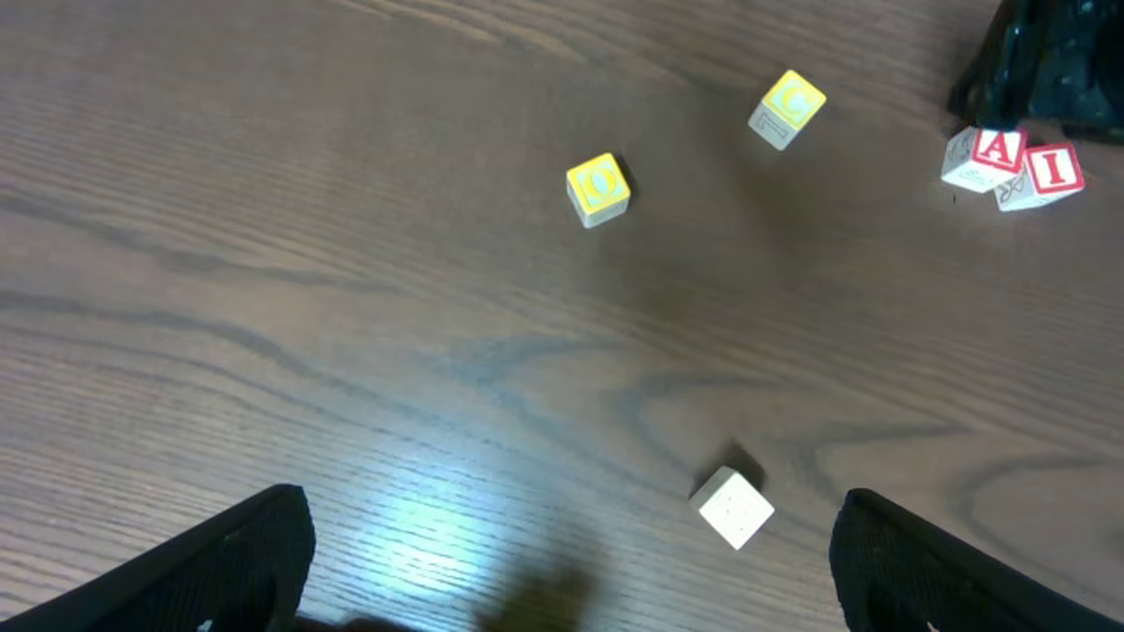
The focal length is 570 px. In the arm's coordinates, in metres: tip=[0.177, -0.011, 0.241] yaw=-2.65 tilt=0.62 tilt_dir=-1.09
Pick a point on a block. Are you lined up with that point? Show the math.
Block: pixel (727, 501)
Going straight down, the gripper lands at: (560, 440)
Error right in the picture ~ 0.092 m
Error up in the picture ~ -0.030 m
Picture right, in the arm's axes = (cos(yaw), sin(yaw)) = (cos(-2.65), sin(-2.65)) = (-0.882, -0.472)
Picture up, in the arm's axes = (-sin(yaw), cos(yaw)) = (0.472, -0.882)
Move = error right * picture right + error up * picture up = 0.092 * (-0.882, -0.472) + (-0.030) * (0.472, -0.882) = (-0.095, -0.017) m
Target = tip + move = (0.177, -0.011) + (-0.095, -0.017) = (0.082, -0.028) m
Length of the move = sqrt((-0.095)**2 + (-0.017)**2) = 0.097 m
Lined up (within 0.02 m)? 0.097 >= 0.02, so no
